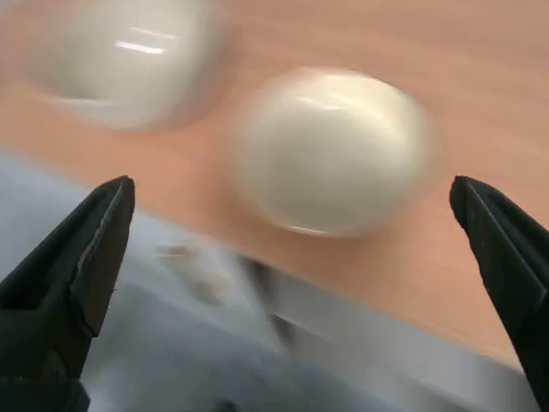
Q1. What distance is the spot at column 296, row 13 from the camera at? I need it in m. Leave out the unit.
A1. 0.401

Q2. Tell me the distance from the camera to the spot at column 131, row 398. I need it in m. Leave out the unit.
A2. 1.017

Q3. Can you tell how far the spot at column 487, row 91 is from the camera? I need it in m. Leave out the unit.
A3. 0.312

